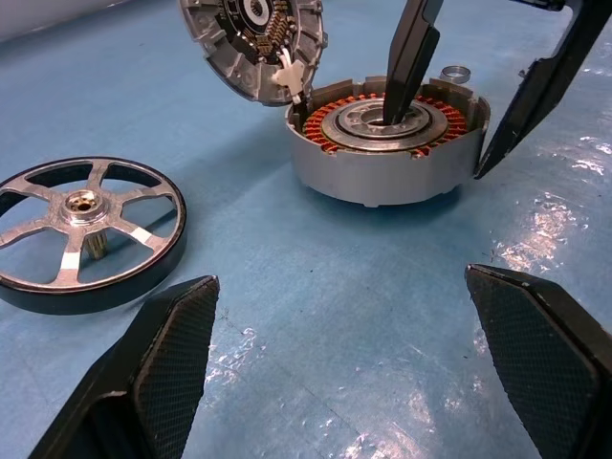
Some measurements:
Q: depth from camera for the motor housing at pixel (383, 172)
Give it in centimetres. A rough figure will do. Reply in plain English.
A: From where the picture was taken, the motor housing at pixel (383, 172) is about 16 cm away.
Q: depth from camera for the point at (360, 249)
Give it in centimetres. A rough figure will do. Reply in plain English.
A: From where the picture was taken, the point at (360, 249) is about 17 cm away.
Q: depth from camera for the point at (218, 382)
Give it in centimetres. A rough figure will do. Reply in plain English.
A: From where the picture was taken, the point at (218, 382) is about 14 cm away.
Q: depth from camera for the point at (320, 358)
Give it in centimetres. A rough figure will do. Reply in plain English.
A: From where the picture was taken, the point at (320, 358) is about 14 cm away.
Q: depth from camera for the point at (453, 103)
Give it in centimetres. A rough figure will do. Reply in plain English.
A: From where the picture was taken, the point at (453, 103) is about 20 cm away.
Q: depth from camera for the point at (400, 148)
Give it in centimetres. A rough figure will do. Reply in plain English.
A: From where the picture was taken, the point at (400, 148) is about 17 cm away.
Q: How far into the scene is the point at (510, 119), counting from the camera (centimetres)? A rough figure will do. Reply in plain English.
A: From the viewpoint of this photo, the point at (510, 119) is 15 cm away.
